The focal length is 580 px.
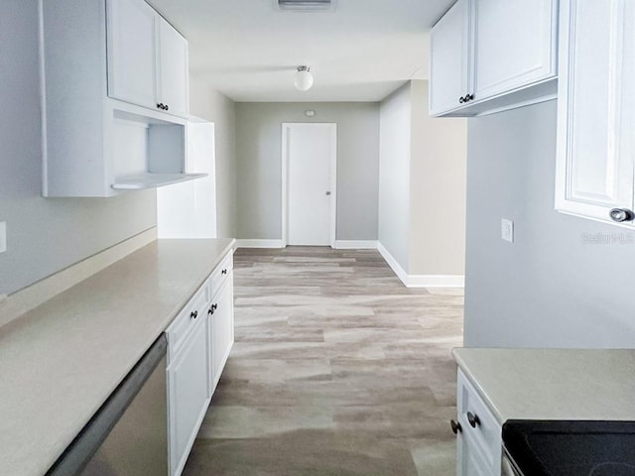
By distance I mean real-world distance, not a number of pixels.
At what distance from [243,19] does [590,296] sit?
2.57 meters

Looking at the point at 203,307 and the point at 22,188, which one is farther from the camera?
the point at 203,307

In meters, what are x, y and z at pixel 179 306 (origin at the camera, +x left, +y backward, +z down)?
(0.56, -2.35, 0.28)

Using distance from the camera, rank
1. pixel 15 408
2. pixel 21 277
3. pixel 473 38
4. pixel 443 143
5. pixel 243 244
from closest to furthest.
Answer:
pixel 15 408, pixel 21 277, pixel 473 38, pixel 443 143, pixel 243 244

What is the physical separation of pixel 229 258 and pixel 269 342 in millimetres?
922

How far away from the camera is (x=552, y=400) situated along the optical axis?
1.44 metres

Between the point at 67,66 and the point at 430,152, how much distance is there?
4696 mm

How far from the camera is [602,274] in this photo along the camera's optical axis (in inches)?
81.2

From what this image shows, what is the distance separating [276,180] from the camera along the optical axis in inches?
363

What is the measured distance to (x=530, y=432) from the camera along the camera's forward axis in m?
1.26

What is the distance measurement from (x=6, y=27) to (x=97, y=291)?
112 centimetres

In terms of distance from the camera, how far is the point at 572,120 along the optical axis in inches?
60.2

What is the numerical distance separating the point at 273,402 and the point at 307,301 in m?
2.43

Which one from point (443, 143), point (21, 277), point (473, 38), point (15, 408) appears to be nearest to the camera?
point (15, 408)

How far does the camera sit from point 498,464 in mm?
1400

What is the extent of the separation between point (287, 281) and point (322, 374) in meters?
3.00

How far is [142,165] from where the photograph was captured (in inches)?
145

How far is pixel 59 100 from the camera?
2430 mm

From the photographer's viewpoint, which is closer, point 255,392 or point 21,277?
point 21,277

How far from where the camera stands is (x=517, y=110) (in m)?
2.84

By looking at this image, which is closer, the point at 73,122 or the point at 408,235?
the point at 73,122

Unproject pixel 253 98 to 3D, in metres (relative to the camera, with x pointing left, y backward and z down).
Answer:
(0.93, -8.44, -2.02)

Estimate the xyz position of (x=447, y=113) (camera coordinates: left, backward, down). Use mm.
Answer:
(-738, -3297, -704)
